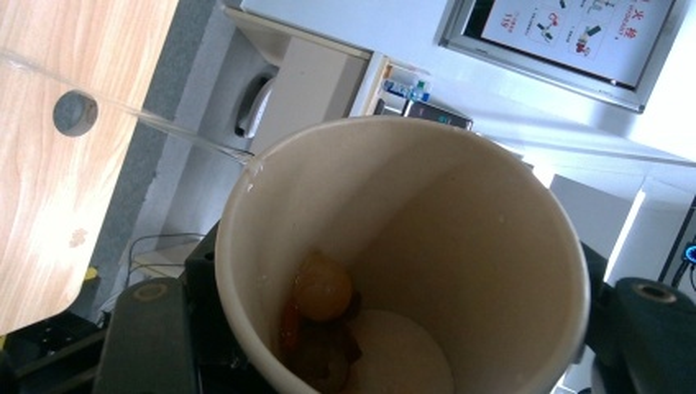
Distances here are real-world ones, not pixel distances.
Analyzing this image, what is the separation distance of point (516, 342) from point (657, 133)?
1715 millimetres

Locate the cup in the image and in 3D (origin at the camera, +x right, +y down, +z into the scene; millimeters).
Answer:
[460, 214], at (33, 5, 104)

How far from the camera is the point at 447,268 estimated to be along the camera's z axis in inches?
4.63

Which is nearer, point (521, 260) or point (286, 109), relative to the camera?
point (521, 260)

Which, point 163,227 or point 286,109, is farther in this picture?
point 163,227

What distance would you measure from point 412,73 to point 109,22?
127.1cm

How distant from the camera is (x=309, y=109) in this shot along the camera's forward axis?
1.489 metres

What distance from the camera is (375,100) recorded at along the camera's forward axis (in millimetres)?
1572

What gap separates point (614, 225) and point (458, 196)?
2537mm

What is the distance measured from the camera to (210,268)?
7.4 centimetres

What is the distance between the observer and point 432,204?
112mm

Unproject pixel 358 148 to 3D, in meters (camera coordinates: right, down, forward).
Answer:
(0.003, -0.014, 0.100)

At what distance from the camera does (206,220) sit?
2062mm

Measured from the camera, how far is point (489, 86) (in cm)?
138.5

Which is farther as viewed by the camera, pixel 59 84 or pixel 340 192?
pixel 59 84

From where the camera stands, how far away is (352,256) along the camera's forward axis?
0.135 metres

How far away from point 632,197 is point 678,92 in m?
0.868

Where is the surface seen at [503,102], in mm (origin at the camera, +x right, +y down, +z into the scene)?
(639, -388, 1446)
